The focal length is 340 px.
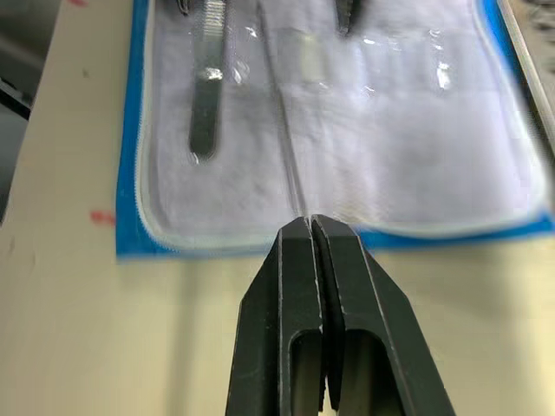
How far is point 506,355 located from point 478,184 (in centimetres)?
7.9

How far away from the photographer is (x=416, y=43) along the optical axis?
173 millimetres

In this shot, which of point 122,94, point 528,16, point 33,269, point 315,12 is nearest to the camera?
point 33,269

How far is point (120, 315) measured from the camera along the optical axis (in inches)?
4.86

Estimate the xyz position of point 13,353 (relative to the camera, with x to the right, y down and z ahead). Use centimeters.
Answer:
(-9.0, 5.1, 11.4)

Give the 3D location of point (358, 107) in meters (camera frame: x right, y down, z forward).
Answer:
(0.039, -0.046, 0.161)

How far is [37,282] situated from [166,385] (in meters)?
0.059

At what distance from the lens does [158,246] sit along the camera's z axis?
130mm

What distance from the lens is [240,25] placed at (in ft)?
0.527

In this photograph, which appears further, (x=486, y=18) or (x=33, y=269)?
(x=486, y=18)

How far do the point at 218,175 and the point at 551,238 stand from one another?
169 millimetres

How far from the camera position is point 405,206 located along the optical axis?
0.498 ft

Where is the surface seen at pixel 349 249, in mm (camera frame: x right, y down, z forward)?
(16, 10, 73)

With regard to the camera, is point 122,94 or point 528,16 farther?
point 528,16

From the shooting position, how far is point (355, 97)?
0.530 ft

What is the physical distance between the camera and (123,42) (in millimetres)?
149

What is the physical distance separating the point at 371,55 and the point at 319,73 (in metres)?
0.029

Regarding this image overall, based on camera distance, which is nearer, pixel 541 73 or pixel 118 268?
pixel 118 268

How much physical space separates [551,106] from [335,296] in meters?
0.207

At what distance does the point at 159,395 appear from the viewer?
122 mm

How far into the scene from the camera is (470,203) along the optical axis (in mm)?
156

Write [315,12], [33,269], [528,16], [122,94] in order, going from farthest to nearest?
[528,16]
[315,12]
[122,94]
[33,269]
